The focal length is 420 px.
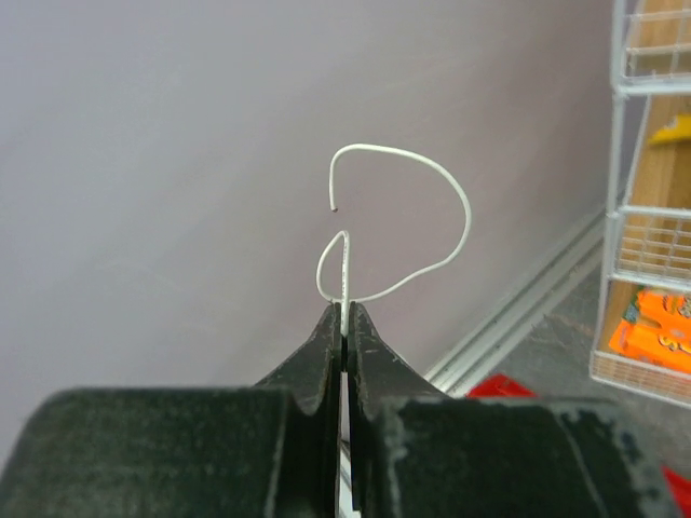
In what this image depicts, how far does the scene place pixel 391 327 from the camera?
0.494 m

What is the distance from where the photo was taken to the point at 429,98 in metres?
0.346

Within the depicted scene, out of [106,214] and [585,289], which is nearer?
[106,214]

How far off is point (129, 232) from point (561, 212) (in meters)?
0.523

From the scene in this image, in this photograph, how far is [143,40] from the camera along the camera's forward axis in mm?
223

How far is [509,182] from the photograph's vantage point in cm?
47.0

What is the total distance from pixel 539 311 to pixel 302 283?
339mm

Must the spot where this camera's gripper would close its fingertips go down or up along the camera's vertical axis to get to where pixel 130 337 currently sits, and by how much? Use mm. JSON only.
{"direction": "down", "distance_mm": 38}

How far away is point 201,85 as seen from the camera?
0.819ft

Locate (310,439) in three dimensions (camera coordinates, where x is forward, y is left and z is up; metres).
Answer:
(0.046, 0.005, -0.020)

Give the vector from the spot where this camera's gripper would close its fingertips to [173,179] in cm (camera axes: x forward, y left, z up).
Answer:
(12.1, 11.2, 7.1)

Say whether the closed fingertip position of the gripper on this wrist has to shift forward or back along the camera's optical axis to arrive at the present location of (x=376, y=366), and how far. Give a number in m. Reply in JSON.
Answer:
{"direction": "back", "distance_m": 0.059}

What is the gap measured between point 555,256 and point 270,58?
1.622 ft

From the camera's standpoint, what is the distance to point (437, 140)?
37.6cm

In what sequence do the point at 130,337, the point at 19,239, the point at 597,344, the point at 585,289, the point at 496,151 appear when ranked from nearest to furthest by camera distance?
the point at 19,239, the point at 130,337, the point at 496,151, the point at 597,344, the point at 585,289

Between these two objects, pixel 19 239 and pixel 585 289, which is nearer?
pixel 19 239

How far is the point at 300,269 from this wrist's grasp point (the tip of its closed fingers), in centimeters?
22.4

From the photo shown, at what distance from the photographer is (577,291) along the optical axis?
0.533m

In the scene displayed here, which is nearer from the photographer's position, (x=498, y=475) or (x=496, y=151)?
(x=498, y=475)

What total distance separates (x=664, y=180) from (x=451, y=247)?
21.3cm

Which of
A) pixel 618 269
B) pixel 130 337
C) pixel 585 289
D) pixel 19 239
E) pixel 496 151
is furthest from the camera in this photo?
pixel 585 289

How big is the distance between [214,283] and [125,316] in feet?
0.215

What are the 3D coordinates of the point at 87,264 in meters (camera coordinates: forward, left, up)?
(0.269, 0.170, -0.003)

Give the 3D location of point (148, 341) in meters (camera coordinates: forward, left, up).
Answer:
(0.323, 0.157, -0.063)

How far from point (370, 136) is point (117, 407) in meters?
0.322

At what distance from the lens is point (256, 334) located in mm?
381

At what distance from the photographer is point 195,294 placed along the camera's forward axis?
1.062ft
